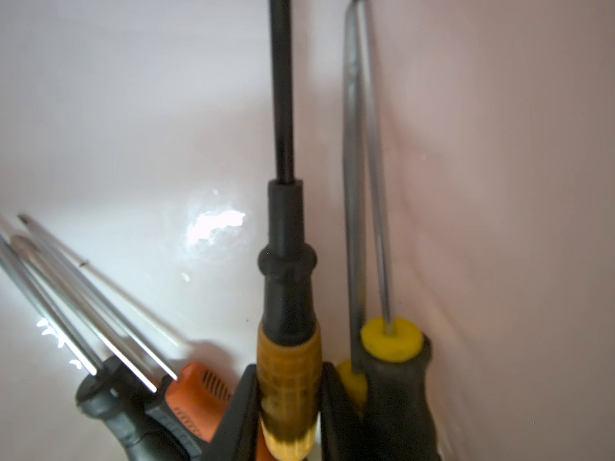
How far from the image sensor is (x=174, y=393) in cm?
9.6

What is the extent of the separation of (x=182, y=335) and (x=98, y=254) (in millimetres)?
43

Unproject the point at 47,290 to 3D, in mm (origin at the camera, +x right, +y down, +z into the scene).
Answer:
(-100, 21, 94)

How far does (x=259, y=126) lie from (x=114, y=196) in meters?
0.054

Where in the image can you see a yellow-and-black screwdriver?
(394, 379)

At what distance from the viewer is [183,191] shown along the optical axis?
8.1 centimetres

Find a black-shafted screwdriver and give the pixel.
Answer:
(288,279)

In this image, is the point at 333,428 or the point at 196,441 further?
the point at 196,441

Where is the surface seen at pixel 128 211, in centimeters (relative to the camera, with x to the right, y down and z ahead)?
(-6.1, -0.6, 8.4)

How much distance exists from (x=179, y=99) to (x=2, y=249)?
0.273 feet

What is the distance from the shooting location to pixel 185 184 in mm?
80

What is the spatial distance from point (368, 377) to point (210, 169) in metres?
0.073

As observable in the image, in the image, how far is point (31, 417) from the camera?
0.109m

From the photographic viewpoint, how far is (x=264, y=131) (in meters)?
0.072

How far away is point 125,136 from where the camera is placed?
0.076m

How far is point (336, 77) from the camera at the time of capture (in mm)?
68

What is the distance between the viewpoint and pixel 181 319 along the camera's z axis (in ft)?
0.335

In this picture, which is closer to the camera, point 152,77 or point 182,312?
point 152,77
